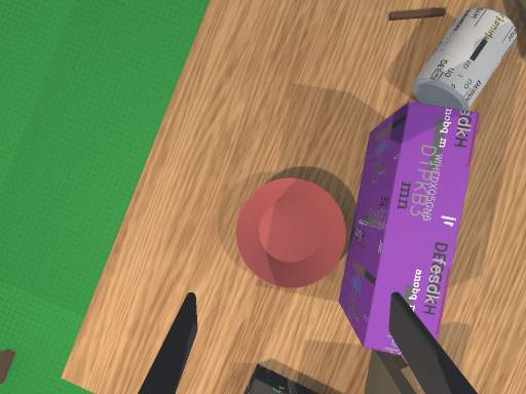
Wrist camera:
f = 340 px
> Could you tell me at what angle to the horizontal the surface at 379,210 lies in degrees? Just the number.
90
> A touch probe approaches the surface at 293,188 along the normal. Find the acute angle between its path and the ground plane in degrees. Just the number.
44
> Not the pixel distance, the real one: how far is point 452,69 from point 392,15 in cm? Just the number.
13
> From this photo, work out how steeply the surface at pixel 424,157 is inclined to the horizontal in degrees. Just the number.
0
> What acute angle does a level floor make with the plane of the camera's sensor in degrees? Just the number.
4
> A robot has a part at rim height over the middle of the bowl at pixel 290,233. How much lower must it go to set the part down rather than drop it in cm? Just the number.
3
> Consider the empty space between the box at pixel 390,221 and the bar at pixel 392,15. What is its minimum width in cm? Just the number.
16
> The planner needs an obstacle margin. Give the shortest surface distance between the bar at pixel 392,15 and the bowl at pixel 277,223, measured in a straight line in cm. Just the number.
25
